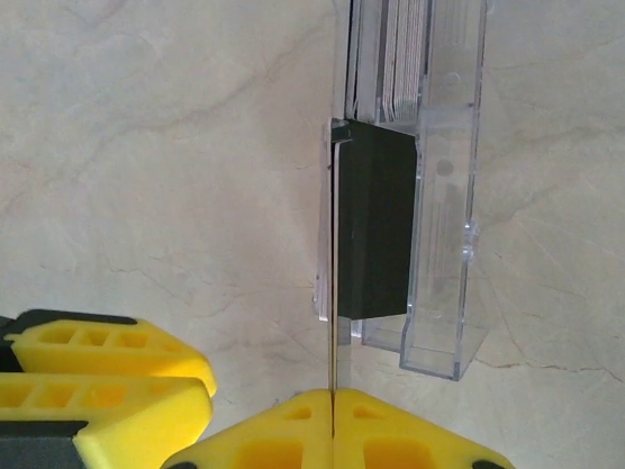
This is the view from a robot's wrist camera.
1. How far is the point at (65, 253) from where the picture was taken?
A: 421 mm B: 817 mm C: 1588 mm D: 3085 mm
A: 421 mm
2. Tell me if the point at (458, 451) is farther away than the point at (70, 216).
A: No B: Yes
A: No
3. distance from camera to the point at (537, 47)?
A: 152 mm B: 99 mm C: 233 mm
C: 233 mm
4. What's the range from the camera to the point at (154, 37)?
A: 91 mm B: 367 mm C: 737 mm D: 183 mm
B: 367 mm
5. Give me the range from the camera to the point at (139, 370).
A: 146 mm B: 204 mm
A: 146 mm
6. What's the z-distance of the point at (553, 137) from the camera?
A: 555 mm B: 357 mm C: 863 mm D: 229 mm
D: 229 mm
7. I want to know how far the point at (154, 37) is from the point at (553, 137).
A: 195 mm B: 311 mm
B: 311 mm
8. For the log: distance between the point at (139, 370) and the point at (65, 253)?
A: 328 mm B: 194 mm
A: 328 mm
